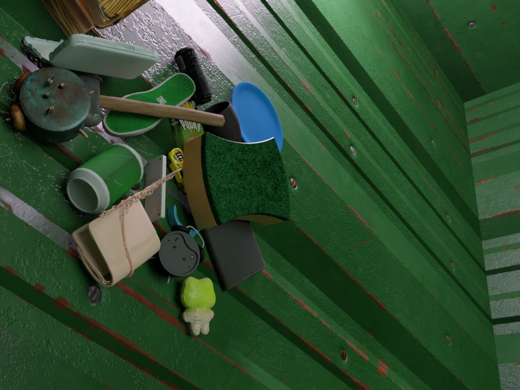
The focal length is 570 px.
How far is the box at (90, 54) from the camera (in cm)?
105.3
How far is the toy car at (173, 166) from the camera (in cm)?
123.1
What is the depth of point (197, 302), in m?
1.102
